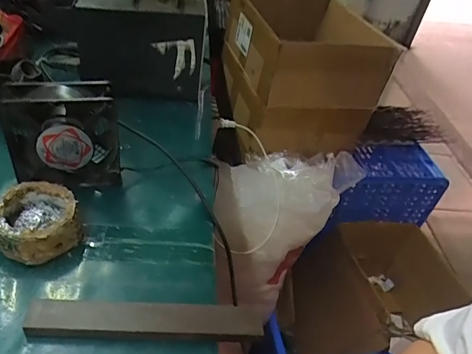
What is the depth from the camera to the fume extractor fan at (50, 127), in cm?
47.5
